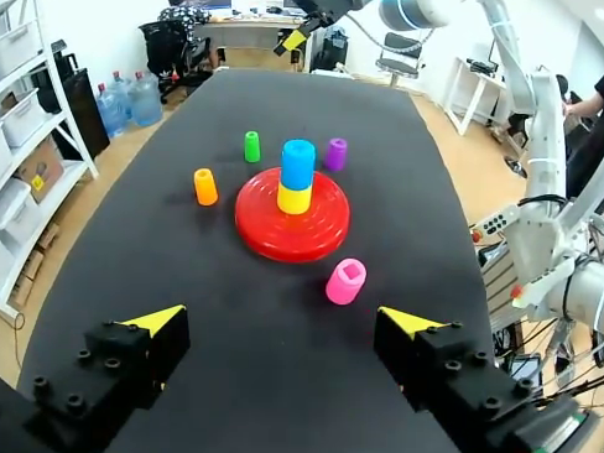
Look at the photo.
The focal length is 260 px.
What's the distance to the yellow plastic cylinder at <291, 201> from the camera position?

~34.6 cm

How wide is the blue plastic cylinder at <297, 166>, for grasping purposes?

~4.1 cm

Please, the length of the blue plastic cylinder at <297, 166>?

~6.2 cm

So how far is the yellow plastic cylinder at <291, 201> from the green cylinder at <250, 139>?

~16.3 cm

